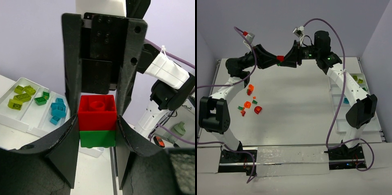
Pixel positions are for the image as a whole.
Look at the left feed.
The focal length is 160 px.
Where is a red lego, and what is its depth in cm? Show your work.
Pixel: (96, 113)
Edge pixels: (78, 112), (116, 112)
Size in the image = 116 - 78 = 38 px
Real size: about 3.1 cm
Distance = focal length * real size / size in the image = 160 * 3.1 / 38 = 13.1 cm
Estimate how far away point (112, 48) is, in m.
0.187
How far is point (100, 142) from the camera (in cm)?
14.3
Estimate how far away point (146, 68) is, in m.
0.327
